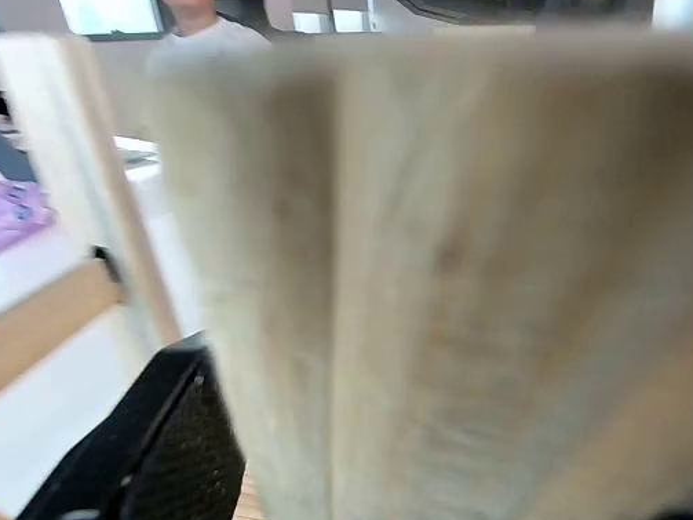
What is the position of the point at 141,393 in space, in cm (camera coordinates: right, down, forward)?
(-3.0, 2.0, 6.3)

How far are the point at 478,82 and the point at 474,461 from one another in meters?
0.044

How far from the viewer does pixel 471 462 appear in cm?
5.1

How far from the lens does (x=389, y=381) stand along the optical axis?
0.047m

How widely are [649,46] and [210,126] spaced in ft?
0.127

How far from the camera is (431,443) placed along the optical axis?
0.050 m

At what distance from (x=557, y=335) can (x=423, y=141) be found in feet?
0.082

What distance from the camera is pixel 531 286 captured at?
1.65 inches

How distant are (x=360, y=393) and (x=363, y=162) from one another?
26mm

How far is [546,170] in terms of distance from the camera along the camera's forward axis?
0.039 m

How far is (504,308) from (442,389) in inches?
0.48

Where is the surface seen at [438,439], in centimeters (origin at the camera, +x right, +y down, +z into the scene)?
(1.2, 2.2, 5.0)

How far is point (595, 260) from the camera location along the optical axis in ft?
0.133

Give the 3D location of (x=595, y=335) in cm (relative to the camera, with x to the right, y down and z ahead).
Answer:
(2.7, 0.8, 4.3)

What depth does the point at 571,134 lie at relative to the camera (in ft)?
0.123

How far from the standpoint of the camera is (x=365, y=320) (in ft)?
0.149

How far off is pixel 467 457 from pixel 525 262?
0.088 ft

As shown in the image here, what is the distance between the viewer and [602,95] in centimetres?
3.6
